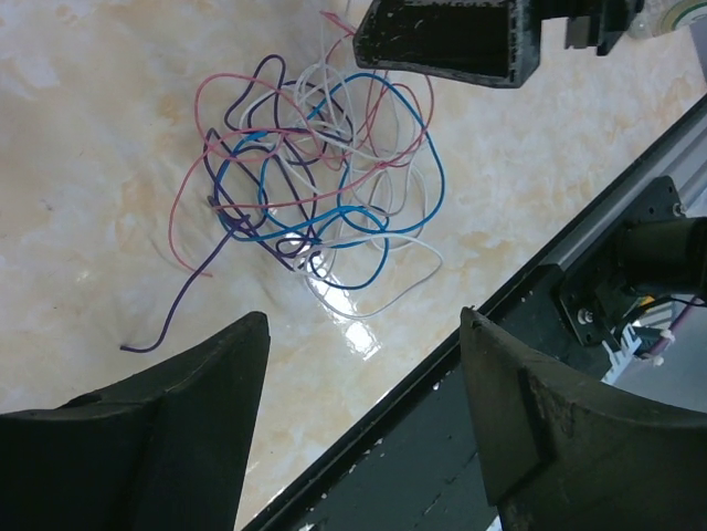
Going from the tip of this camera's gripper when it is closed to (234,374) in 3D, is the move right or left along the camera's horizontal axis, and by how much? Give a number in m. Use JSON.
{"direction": "left", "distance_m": 0.033}

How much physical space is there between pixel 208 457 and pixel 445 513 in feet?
0.82

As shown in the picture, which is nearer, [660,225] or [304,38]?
[304,38]

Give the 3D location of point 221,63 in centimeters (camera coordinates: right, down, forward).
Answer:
(-7.4, -10.9, 23.1)

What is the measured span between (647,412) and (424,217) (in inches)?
9.26

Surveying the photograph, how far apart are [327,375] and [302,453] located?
47mm

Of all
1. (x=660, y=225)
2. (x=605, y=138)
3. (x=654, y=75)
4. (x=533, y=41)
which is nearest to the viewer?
(x=533, y=41)

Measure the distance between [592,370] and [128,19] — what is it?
0.41 m

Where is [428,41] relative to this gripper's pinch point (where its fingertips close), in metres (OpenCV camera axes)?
(0.024, -0.101, 0.008)

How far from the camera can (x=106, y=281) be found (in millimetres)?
206

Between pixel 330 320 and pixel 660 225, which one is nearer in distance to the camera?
pixel 330 320

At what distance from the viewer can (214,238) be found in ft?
0.75

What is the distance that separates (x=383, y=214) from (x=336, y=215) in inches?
1.34

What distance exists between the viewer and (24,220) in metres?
0.19

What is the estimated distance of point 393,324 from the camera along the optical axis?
0.28 meters

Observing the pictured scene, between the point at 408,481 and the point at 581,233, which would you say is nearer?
the point at 408,481

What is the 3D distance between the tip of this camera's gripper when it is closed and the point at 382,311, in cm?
13.0

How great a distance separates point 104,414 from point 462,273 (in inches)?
10.64

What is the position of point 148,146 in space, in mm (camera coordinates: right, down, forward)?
(-105, -60, 215)

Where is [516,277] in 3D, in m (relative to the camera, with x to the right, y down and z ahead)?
(0.122, 0.008, 0.334)

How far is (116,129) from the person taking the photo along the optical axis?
0.683 ft

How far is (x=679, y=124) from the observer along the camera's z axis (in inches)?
17.60

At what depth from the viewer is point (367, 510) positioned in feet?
0.88

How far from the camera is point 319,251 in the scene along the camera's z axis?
25.8 cm

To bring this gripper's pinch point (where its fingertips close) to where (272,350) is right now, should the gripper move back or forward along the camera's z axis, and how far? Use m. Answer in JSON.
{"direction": "forward", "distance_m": 0.095}

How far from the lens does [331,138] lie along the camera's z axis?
26.1 centimetres

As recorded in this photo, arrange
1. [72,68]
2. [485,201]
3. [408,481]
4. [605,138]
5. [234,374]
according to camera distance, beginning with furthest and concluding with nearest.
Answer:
[605,138]
[485,201]
[408,481]
[72,68]
[234,374]
